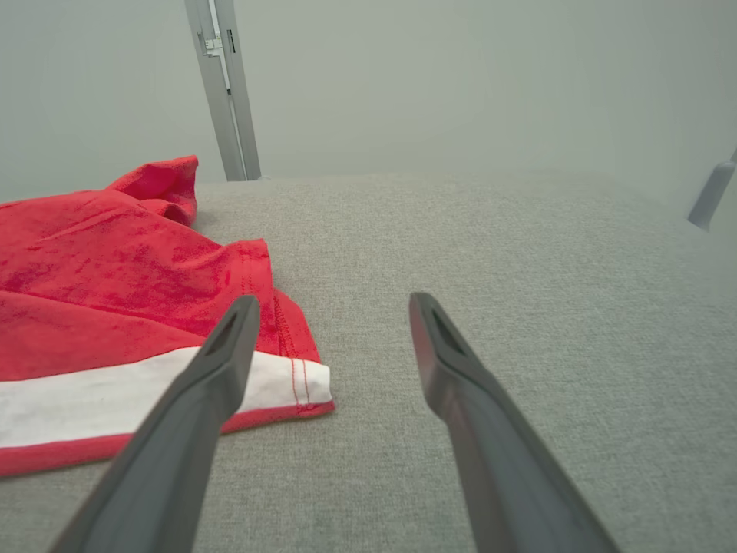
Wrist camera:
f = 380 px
What is the distance between the camera and the grey post @ x=219, y=89? Use inches. A rough figure will do. Digits only. It may not be in the frame, in which case answer None.
26
I'd like to know which is nearer the camera: the garment @ x=59, y=308 or the spot at pixel x=433, y=203. It may not be in the frame, in which case answer None.
garment @ x=59, y=308
